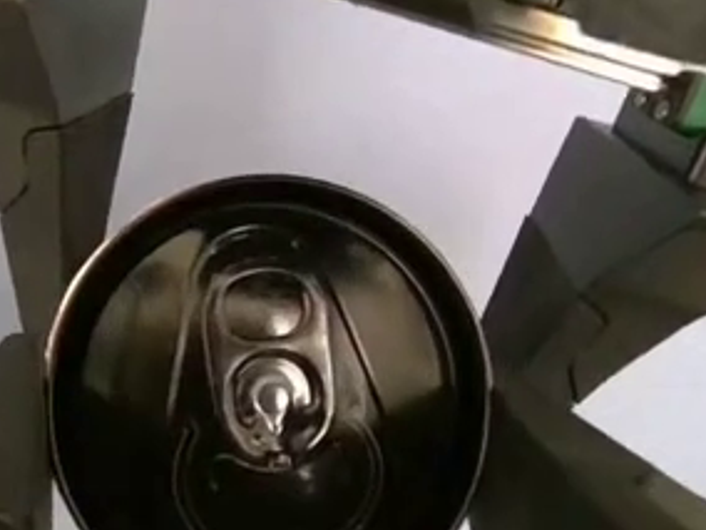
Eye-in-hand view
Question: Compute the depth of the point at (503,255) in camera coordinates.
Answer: about 0.271 metres

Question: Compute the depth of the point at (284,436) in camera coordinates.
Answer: about 0.101 metres

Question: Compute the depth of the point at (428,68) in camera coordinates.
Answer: about 0.279 metres

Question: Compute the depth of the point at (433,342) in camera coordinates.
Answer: about 0.106 metres

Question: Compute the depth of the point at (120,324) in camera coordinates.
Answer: about 0.099 metres

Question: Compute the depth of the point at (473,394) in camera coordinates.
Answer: about 0.103 metres

